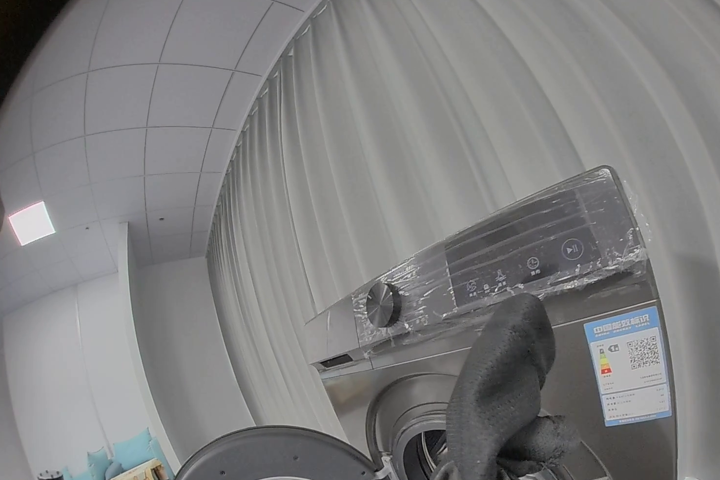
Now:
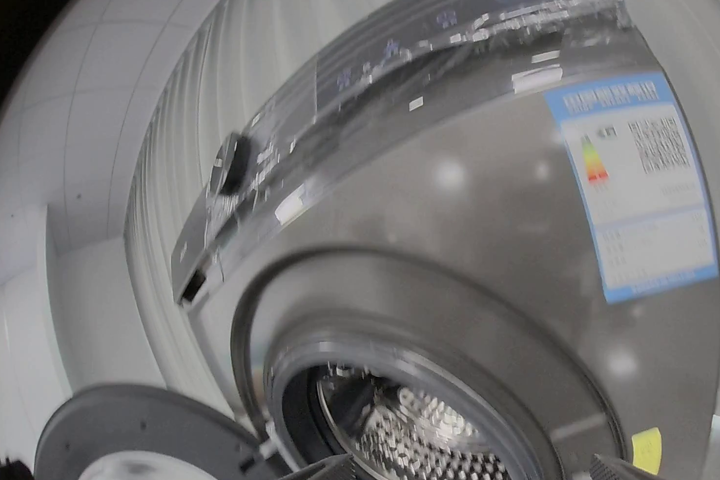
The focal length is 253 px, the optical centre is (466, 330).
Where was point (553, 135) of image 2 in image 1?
[585, 347]
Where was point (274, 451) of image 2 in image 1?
[386, 475]
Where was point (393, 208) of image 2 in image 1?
hidden
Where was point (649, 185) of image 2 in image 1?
[633, 374]
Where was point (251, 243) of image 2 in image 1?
[400, 358]
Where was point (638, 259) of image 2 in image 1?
[624, 409]
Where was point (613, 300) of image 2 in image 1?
[609, 425]
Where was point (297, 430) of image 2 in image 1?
[407, 463]
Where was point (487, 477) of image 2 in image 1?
out of view
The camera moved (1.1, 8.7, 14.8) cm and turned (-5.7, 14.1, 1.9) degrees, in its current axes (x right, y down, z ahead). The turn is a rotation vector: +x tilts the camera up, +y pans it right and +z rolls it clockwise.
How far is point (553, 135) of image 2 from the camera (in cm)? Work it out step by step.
In image 1: (585, 347)
Lens distortion: too large to triangulate
Estimated depth ≈ 10.2 cm
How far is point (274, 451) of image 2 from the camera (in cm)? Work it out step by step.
In image 1: (386, 475)
Lens distortion: too large to triangulate
Estimated depth ≈ 29.4 cm
